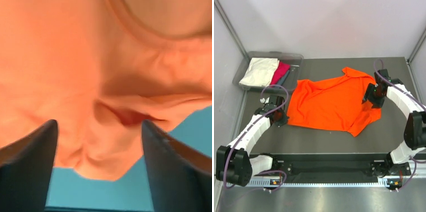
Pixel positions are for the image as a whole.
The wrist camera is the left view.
Measured against the claw, the orange cloth at pixel (37, 47) lies left.
Relative to the gripper, the collar at pixel (172, 25) is on the right.
